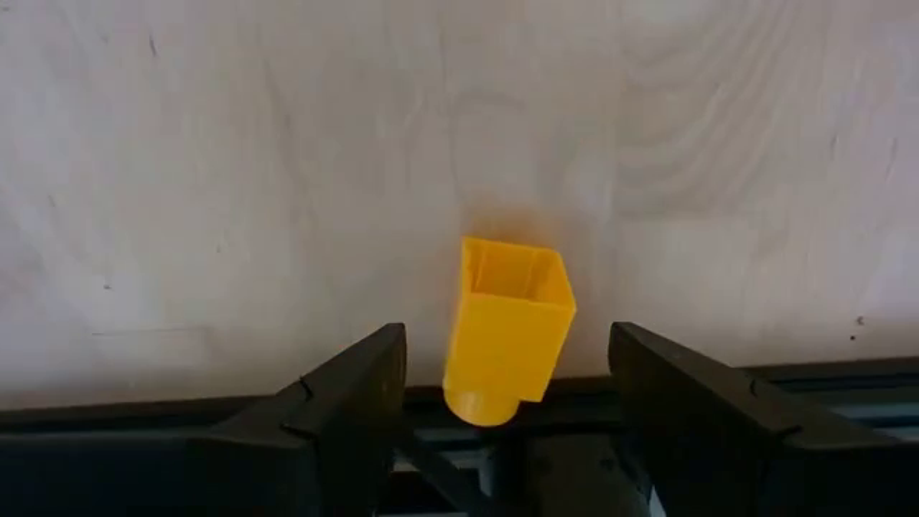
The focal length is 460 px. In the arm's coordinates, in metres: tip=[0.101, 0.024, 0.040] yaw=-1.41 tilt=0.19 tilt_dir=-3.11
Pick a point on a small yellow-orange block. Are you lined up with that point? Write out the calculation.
Small yellow-orange block: at (509, 335)
Going straight down, the gripper lands at: (504, 320)
Error right in the picture: about 0.001 m
Error up in the picture: about -0.004 m
Picture right, in the arm's axes = (cos(yaw), sin(yaw)) = (cos(-1.41), sin(-1.41)) = (0.160, -0.987)
Picture up, in the arm's axes = (-sin(yaw), cos(yaw)) = (0.987, 0.160)
Move = error right * picture right + error up * picture up = 0.001 * (0.160, -0.987) + (-0.004) * (0.987, 0.160) = (-0.004, -0.002) m
Goal = tip + move = (0.101, 0.024) + (-0.004, -0.002) = (0.097, 0.022) m
Distance to move = sqrt((-0.004)^2 + (-0.002)^2) = 0.004 m
Lined up (within 0.02 m)? 0.004 < 0.02, so yes
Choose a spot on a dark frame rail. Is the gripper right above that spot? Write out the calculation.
Dark frame rail: at (689, 388)
Going straight down, the gripper lands at: (504, 320)
Error right in the picture: about 0.027 m
Error up in the picture: about 0.018 m (measured parallel to the ground, though from here the point appears below the landing spot)
Picture right, in the arm's axes = (cos(yaw), sin(yaw)) = (cos(-1.41), sin(-1.41)) = (0.160, -0.987)
Picture up, in the arm's axes = (-sin(yaw), cos(yaw)) = (0.987, 0.160)
Move = error right * picture right + error up * picture up = 0.027 * (0.160, -0.987) + 0.018 * (0.987, 0.160) = (0.022, -0.024) m
Goal = tip + move = (0.101, 0.024) + (0.022, -0.024) = (0.123, 0.000) m
Distance to move = sqrt(0.022^2 + (-0.024)^2) = 0.033 m
Lined up (within 0.02 m)? 0.033 >= 0.02, so no
